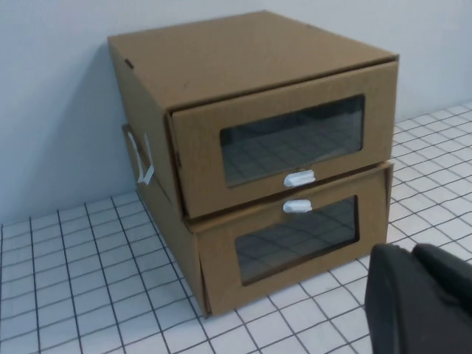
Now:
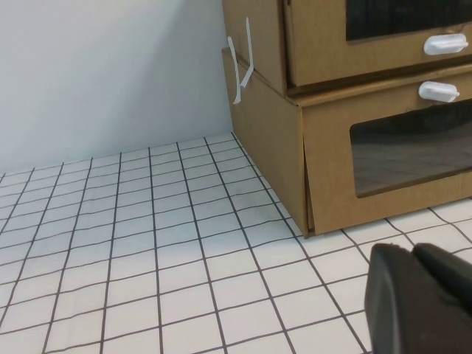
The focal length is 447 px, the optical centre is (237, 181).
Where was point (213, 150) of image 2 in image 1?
[121, 214]
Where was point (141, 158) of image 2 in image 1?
[51, 226]
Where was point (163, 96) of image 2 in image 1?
[69, 165]
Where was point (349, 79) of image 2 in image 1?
[231, 206]
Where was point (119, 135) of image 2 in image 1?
[27, 201]
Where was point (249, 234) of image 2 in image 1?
[160, 316]
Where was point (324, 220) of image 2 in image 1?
[218, 306]
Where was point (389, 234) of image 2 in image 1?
[268, 311]
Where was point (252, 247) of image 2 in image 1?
[163, 331]
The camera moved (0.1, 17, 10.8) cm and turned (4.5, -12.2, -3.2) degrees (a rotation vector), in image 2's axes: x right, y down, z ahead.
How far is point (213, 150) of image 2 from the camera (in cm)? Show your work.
Match in image 1: (121, 214)
Lens distortion: small
Without the rotation = (121, 214) rotated by (-4.5, 12.2, 3.2) degrees = (216, 244)
Parallax in y = 244 − 150 = 94 px
Pixels from centre = 244 − 181 = 63 px
Depth = (focal length × move down − pixels from centre × move ahead) / parallax = (447 × 17 − 63 × 10.8) / 94 = (7599 − 680.4) / 94 = 6918.6 / 94 = 73.6 cm
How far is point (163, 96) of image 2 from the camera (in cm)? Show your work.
Match in image 1: (69, 165)
Lens distortion: small
Without the rotation = (69, 165) rotated by (-4.5, 12.2, 3.2) degrees = (171, 194)
Parallax in y = 194 − 96 = 98 px
Pixels from centre = 194 − 181 = 13 px
Depth = (focal length × move down − pixels from centre × move ahead) / parallax = (447 × 17 − 13 × 10.8) / 98 = (7599 − 140.4) / 98 = 7458.6 / 98 = 76.1 cm
